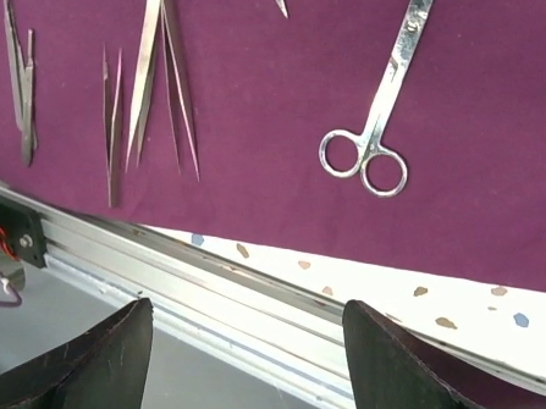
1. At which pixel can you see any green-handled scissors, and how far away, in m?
The camera can't see the green-handled scissors from here.
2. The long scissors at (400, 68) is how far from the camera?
approx. 0.247 meters
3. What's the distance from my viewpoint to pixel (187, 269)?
approx. 0.391 meters
